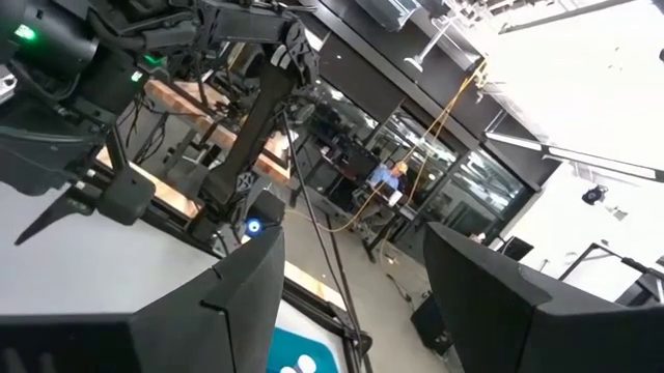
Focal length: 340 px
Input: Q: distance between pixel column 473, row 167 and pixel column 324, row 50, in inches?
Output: Best guess: 94.8 inches.
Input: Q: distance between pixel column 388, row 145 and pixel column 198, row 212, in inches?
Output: Best guess: 148.3 inches.
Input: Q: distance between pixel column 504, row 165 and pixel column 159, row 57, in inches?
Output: Best guess: 186.7 inches.
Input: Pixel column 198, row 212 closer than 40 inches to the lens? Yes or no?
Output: yes
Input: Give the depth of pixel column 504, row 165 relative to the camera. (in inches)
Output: 171.9 inches from the camera.
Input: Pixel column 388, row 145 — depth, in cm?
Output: Close to 423.9 centimetres.
